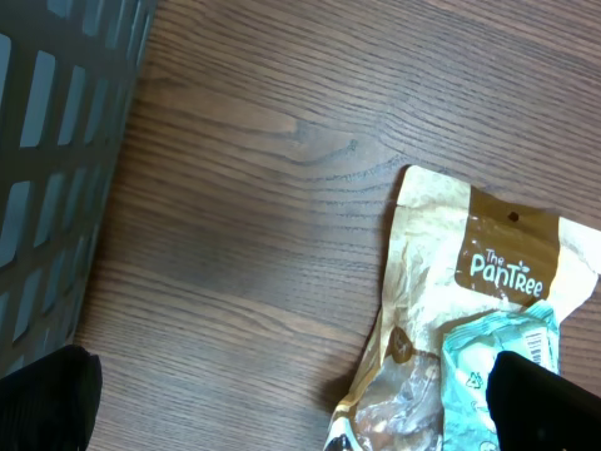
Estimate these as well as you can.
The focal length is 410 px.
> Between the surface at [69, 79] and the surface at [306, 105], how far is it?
The vector from the surface at [306, 105] to the surface at [69, 79] has a length of 14.1 cm.
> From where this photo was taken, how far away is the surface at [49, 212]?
In this image, the depth of the surface at [49, 212] is roughly 15.9 cm.
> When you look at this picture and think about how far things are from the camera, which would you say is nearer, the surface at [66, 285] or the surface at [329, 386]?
Comparing how far the surface at [66, 285] and the surface at [329, 386] are from the camera, the nearer is the surface at [66, 285].
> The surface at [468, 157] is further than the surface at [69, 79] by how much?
The surface at [468, 157] is more remote from the camera than the surface at [69, 79] by 12.3 cm.
